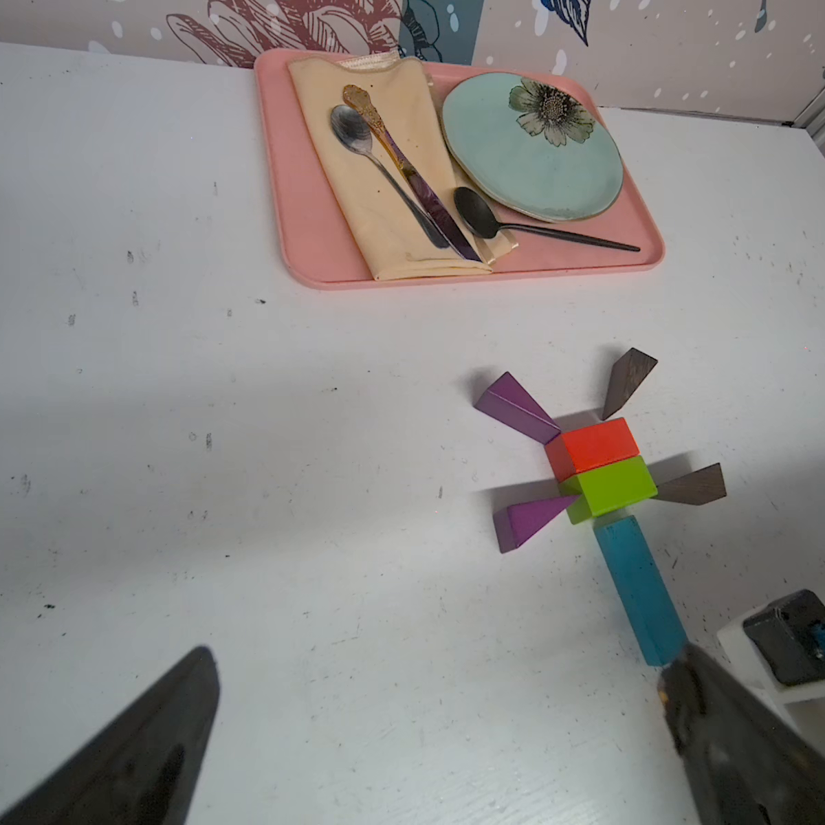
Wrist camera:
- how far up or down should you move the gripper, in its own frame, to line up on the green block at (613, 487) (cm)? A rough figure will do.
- Down: 11 centimeters.
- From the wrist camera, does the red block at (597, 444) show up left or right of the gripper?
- Right.
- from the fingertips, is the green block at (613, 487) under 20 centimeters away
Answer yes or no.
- No.
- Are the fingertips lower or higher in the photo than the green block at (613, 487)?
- Lower.
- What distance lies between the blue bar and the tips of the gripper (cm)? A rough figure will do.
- 28 centimeters.
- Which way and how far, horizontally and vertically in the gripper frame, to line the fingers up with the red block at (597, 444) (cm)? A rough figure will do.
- Right: 12 centimeters, down: 9 centimeters.
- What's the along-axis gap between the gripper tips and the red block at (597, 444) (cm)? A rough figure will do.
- 23 centimeters.
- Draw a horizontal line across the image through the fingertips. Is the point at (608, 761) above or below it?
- Below.
